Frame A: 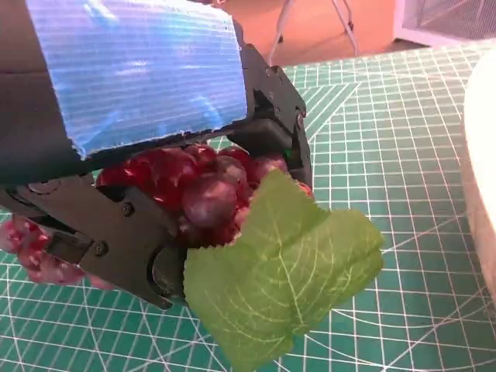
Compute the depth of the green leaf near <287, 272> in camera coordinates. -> 3.1 inches
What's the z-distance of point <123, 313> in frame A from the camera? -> 5.8 inches
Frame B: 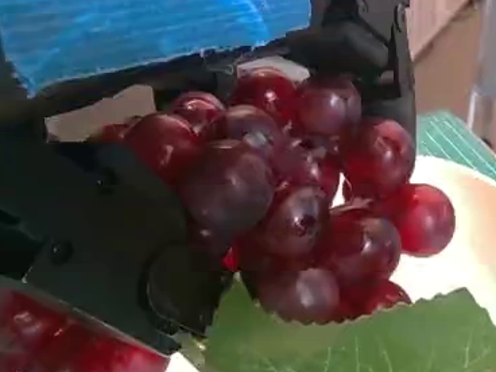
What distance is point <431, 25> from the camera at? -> 91.4 inches
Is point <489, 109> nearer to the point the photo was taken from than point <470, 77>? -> Yes
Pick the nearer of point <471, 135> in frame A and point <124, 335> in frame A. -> Point <471, 135> in frame A
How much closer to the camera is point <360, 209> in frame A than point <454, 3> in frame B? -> 92.6 inches
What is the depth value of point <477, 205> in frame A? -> 3.5 inches
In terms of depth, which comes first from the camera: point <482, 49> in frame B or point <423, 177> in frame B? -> Point <423, 177> in frame B
